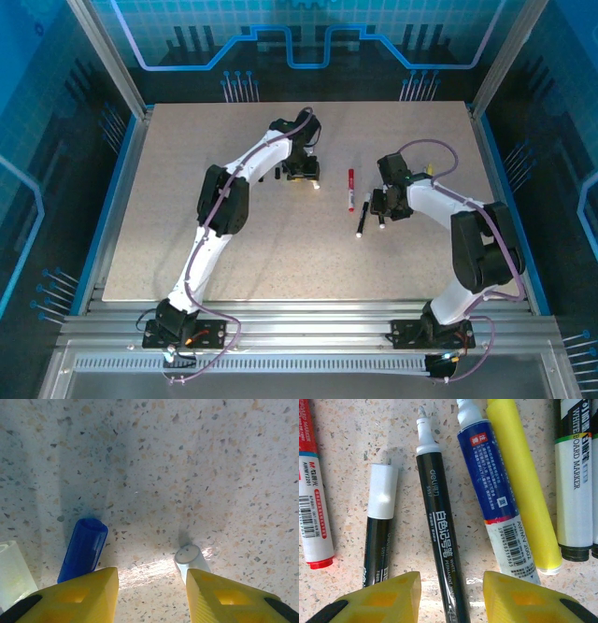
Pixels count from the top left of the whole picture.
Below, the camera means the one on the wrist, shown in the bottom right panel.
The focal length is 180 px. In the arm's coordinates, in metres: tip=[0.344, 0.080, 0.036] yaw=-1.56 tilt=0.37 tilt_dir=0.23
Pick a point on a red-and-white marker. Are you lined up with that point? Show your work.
Red-and-white marker: pixel (313, 492)
Where the gripper would land: (453, 572)
Error right in the image ≈ -0.084 m
Error up in the image ≈ 0.046 m
Image right, in the arm's axes = (cos(yaw), sin(yaw)) = (cos(-1.56), sin(-1.56)) = (0.011, -1.000)
Image up, in the arm's axes = (-sin(yaw), cos(yaw)) = (1.000, 0.011)
Move = error right × image right + error up × image up = -0.084 × (0.011, -1.000) + 0.046 × (1.000, 0.011) = (0.045, 0.085) m
Goal = tip + move = (0.344, 0.080) + (0.045, 0.085) = (0.389, 0.165) m
Distance to move = √(0.045² + 0.085²) = 0.096 m
Lined up (within 0.02 m)? 0.096 ≥ 0.02, so no
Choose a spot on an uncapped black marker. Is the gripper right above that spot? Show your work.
Uncapped black marker: pixel (439, 539)
Where the gripper would land: (453, 572)
Error right in the image ≈ -0.007 m
Error up in the image ≈ 0.019 m
Image right, in the arm's axes = (cos(yaw), sin(yaw)) = (cos(-1.56), sin(-1.56)) = (0.011, -1.000)
Image up, in the arm's axes = (-sin(yaw), cos(yaw)) = (1.000, 0.011)
Move = error right × image right + error up × image up = -0.007 × (0.011, -1.000) + 0.019 × (1.000, 0.011) = (0.019, 0.007) m
Goal = tip + move = (0.344, 0.080) + (0.019, 0.007) = (0.363, 0.087) m
Distance to move = √(0.019² + 0.007²) = 0.02025 m
Lined up (within 0.02 m)? 0.02025 ≥ 0.02, so no
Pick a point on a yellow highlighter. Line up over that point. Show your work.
Yellow highlighter: pixel (523, 483)
Where the gripper would land: (453, 572)
Error right in the image ≈ 0.037 m
Error up in the image ≈ 0.049 m
Image right, in the arm's axes = (cos(yaw), sin(yaw)) = (cos(-1.56), sin(-1.56)) = (0.011, -1.000)
Image up, in the arm's axes = (-sin(yaw), cos(yaw)) = (1.000, 0.011)
Move = error right × image right + error up × image up = 0.037 × (0.011, -1.000) + 0.049 × (1.000, 0.011) = (0.049, -0.036) m
Goal = tip + move = (0.344, 0.080) + (0.049, -0.036) = (0.393, 0.044) m
Distance to move = √(0.049² + (-0.036)²) = 0.061 m
Lined up before the move (within 0.02 m)? 0.061 ≥ 0.02, so no
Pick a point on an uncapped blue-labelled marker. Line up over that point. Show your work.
Uncapped blue-labelled marker: pixel (494, 492)
Where the gripper would land: (453, 572)
Error right in the image ≈ 0.022 m
Error up in the image ≈ 0.044 m
Image right, in the arm's axes = (cos(yaw), sin(yaw)) = (cos(-1.56), sin(-1.56)) = (0.011, -1.000)
Image up, in the arm's axes = (-sin(yaw), cos(yaw)) = (1.000, 0.011)
Move = error right × image right + error up × image up = 0.022 × (0.011, -1.000) + 0.044 × (1.000, 0.011) = (0.044, -0.022) m
Goal = tip + move = (0.344, 0.080) + (0.044, -0.022) = (0.388, 0.058) m
Distance to move = √(0.044² + (-0.022)²) = 0.049 m
Lined up before the move (within 0.02 m)? 0.049 ≥ 0.02, so no
